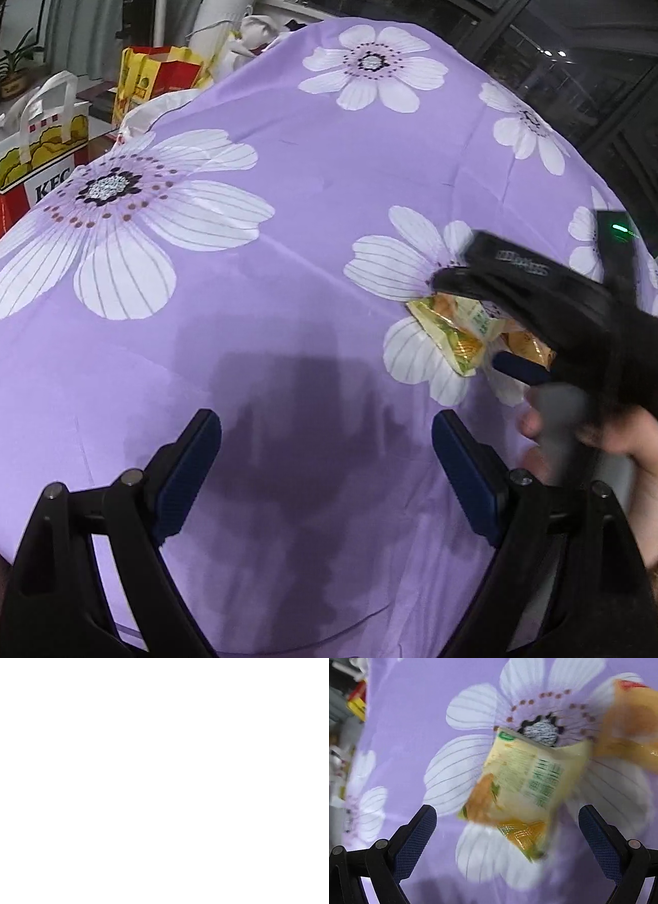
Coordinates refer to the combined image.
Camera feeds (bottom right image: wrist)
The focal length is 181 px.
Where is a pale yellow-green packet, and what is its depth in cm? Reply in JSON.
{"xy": [524, 780], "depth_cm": 12.6}
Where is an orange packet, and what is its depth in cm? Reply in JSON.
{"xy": [650, 734], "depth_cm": 9.7}
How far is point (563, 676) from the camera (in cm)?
17.0
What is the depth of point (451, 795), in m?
0.16
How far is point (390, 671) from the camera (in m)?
0.34
